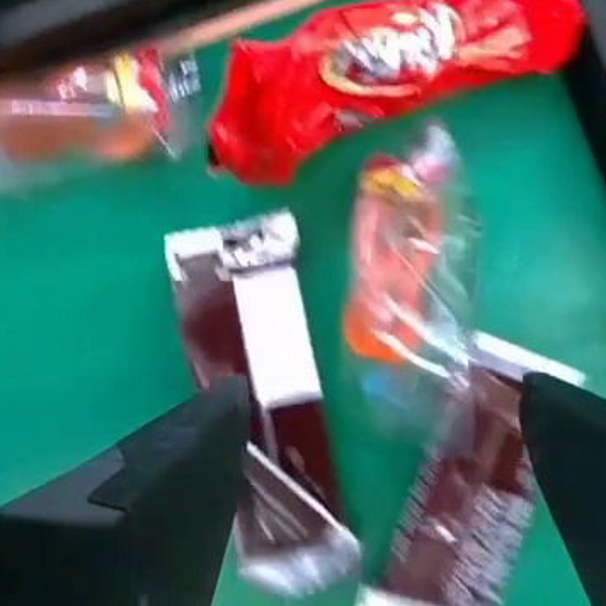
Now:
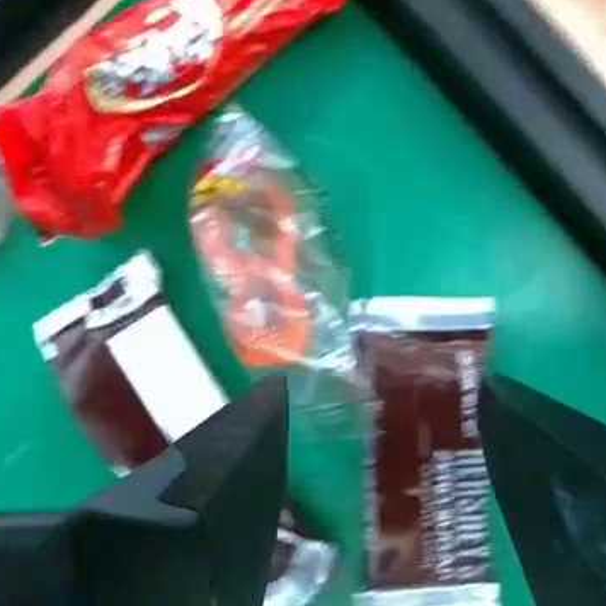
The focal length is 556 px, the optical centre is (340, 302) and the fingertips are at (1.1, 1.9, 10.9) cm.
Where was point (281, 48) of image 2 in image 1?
[487, 87]
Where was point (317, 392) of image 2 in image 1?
[410, 396]
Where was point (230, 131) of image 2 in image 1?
[422, 142]
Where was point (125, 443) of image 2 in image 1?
[213, 372]
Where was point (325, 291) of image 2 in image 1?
[451, 312]
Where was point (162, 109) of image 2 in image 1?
[368, 100]
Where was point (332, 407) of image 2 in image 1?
[420, 412]
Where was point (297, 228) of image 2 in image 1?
[439, 247]
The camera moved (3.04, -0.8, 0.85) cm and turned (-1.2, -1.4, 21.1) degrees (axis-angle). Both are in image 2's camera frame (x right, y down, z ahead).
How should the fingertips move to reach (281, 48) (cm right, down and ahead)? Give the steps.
Same point in image 1: (487, 87)
Lens distortion: small
Without the rotation = (487, 87) rotated by (1.2, 1.4, -21.1) degrees = (412, 31)
Disparity in x = 412 - 281 = 131 px
Pixels from centre = 412 - 340 = 72 px
Depth = (focal length · move right - pixels from centre · move ahead) / disparity = (556 · 3.04 - 72 · 0.85) / 131 = (1690.24 - 61.2) / 131 = 1629.04 / 131 = 12.4 cm
Right of the camera = (x - centre x) · depth / focal length = (281 - 340) · 12.4 / 556 = -1.3 cm
Down from the camera = (y - centre y) · depth / focal length = (48 - 302) · 12.4 / 556 = -5.7 cm
From the fingertips = (right, down, depth) - fingertips = (-1.3, -5.7, 12.4) - (1.1, 1.9, 10.9) = (-2.4, -7.6, 1.5) cm
Between the fingers? no
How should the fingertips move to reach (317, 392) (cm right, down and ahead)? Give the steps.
Same point in image 1: (410, 396)
Lens distortion: small
Without the rotation = (410, 396) rotated by (1.2, 1.4, -21.1) degrees = (450, 351)
Disparity in x = 450 - 317 = 133 px
Pixels from centre = 450 - 340 = 110 px
Depth = (focal length · move right - pixels from centre · move ahead) / disparity = (556 · 3.04 - 110 · 0.85) / 133 = (1690.24 - 93.5) / 133 = 1596.74 / 133 = 12.0 cm
Right of the camera = (x - centre x) · depth / focal length = (317 - 340) · 12.0 / 556 = -0.5 cm
Down from the camera = (y - centre y) · depth / focal length = (392 - 302) · 12.0 / 556 = 1.9 cm
From the fingertips = (right, down, depth) - fingertips = (-0.5, 1.9, 12.0) - (1.1, 1.9, 10.9) = (-1.6, 0.0, 1.1) cm
Between the fingers? maybe
